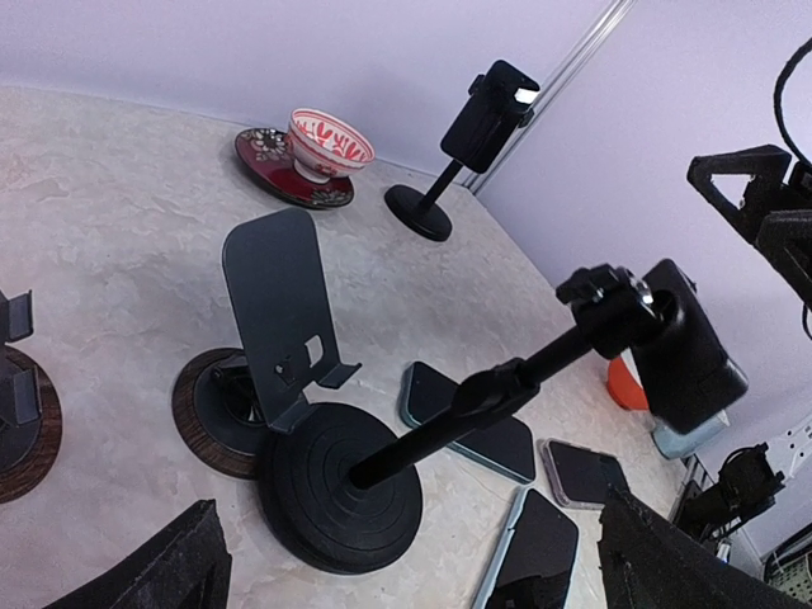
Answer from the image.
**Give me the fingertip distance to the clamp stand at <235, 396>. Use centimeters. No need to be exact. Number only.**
19

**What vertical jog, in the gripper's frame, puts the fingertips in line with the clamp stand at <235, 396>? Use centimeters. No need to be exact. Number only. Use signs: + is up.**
-7

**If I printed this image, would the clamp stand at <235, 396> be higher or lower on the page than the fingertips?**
higher

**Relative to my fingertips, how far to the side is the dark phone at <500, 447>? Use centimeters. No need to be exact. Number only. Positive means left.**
-8

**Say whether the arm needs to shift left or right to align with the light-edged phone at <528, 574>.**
right

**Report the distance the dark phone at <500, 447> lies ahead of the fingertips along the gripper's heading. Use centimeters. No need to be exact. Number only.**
22

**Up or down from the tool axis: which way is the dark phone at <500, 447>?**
down

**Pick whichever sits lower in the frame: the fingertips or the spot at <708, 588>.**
the spot at <708, 588>

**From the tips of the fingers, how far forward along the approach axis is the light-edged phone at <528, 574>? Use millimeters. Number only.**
105

